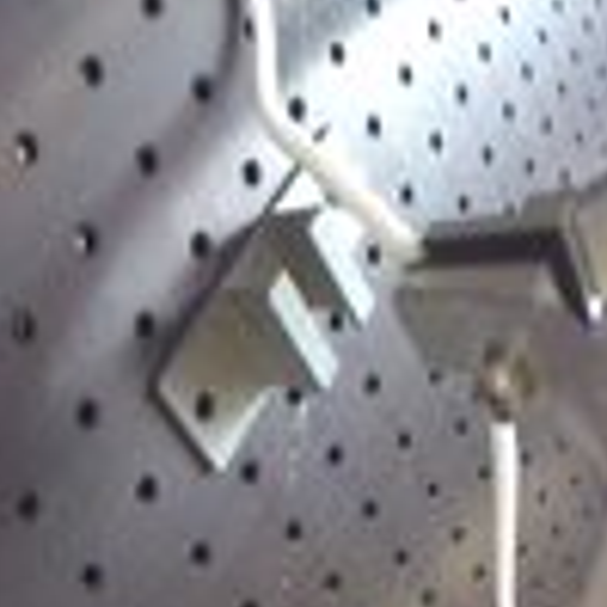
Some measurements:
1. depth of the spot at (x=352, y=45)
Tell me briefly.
The camera is 21.8 cm from the spot at (x=352, y=45).
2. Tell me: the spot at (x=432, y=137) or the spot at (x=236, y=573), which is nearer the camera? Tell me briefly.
The spot at (x=236, y=573) is the nearer one.
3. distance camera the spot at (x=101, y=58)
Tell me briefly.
It's roughly 16.2 cm from the lens.
